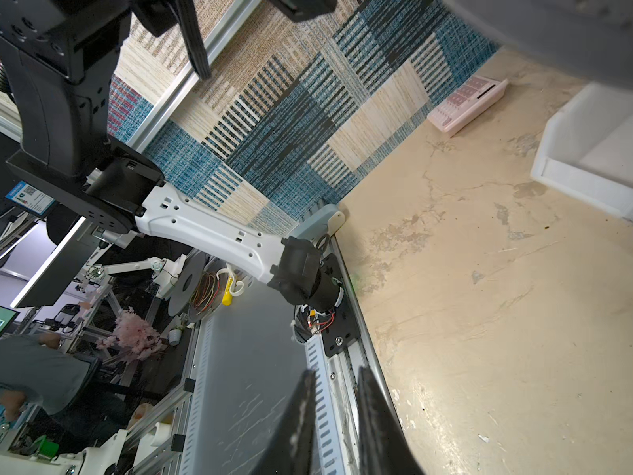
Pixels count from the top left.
The distance from the camera to pixel [72, 206] is 13.1in.
The depth at pixel [484, 95] is 18.1in.
Relative to the camera, pixel [611, 353] sits at a depth of 8.7in.
The actual distance between pixel [175, 406] and pixel [72, 206] is close to 23.3in.
From where the picture was taken, pixel [163, 75] is about 21.7in away.
In camera coordinates, pixel [93, 367] has a depth of 89.0in.
Pixel [135, 128] appears at a camera distance of 23.5in.
From the lens, pixel [175, 406] is about 28.4in away.
